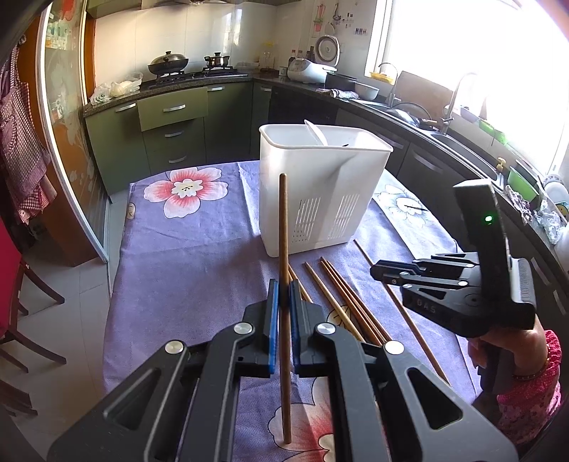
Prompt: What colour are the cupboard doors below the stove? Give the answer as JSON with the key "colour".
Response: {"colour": "green"}

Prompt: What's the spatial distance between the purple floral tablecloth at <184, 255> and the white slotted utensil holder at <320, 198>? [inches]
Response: 7.5 in

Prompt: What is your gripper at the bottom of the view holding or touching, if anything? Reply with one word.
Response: Chopstick

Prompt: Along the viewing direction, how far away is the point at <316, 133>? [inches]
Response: 8.4 in

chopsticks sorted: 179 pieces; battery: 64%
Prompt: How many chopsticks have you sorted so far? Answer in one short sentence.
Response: I have sorted 179 pieces so far.

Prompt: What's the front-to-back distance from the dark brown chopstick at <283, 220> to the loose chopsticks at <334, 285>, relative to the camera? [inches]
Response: 4.8 in

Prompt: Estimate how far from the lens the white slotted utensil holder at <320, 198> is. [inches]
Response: 9.1 in

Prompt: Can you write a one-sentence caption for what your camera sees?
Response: Wooden chopsticks and a white container are on a flowery tablecloth in a kitchen.

